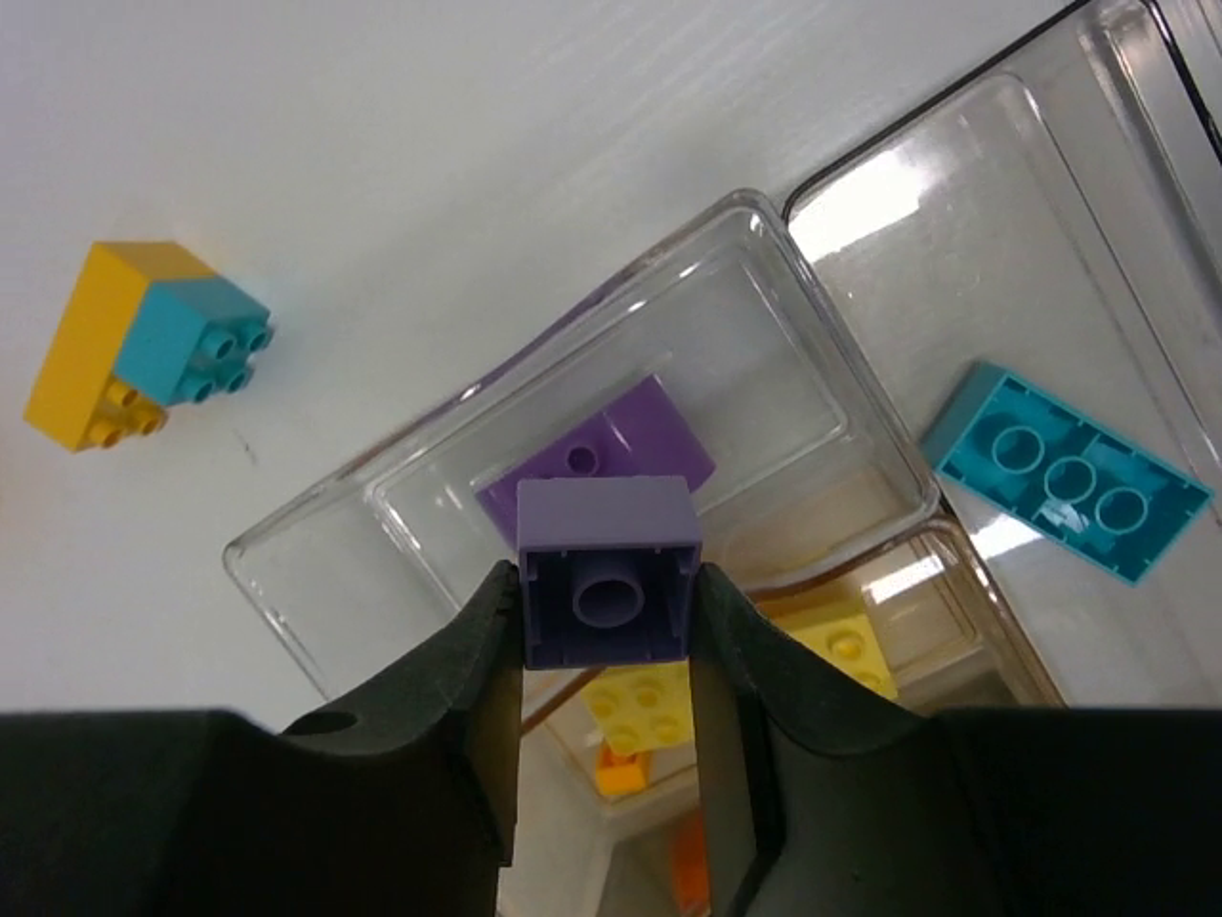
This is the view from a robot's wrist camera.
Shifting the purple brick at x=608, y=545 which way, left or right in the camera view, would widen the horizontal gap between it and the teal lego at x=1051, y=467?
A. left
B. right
A
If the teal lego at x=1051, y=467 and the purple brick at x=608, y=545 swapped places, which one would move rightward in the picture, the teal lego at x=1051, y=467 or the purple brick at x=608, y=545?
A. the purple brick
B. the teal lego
A
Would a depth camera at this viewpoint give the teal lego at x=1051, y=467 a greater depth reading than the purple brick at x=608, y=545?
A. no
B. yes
B
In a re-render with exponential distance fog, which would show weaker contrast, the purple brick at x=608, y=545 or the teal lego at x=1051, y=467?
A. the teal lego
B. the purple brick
A
